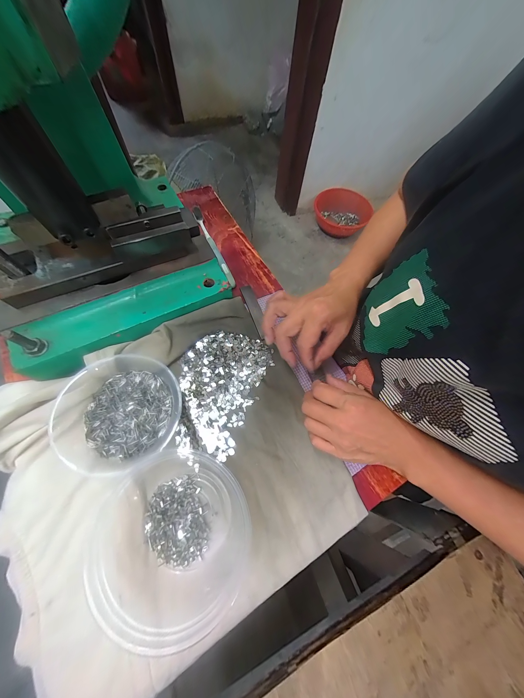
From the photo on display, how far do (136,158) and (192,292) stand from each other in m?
2.374

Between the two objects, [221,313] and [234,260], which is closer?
[221,313]

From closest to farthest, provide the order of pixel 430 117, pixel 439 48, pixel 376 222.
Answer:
pixel 376 222 < pixel 439 48 < pixel 430 117

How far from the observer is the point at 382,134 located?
132.9cm

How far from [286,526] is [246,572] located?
0.179 feet

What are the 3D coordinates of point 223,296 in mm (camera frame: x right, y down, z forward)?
(-53, -72, 306)

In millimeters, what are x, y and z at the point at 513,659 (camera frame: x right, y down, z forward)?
(218, 269, 192)

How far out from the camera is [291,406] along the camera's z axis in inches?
11.27

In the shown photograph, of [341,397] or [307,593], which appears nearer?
[341,397]

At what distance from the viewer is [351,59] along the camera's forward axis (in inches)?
35.97

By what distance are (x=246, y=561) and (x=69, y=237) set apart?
0.367 metres

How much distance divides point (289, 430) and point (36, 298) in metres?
0.330

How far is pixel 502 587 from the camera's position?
0.210 metres

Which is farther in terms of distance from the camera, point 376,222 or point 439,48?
point 439,48

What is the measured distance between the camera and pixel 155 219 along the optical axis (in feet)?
0.863

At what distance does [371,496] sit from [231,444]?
17.7 cm

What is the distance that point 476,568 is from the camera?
21.4cm

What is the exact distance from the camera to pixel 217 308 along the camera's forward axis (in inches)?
12.14

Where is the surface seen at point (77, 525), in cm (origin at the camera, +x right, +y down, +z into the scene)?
(-19.1, 18.3, 22.9)

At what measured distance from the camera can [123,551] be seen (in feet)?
0.728

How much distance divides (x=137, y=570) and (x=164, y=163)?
2547 mm

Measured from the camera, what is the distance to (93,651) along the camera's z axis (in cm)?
19.8

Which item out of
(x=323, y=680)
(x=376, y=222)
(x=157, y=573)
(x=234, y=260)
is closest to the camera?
(x=323, y=680)
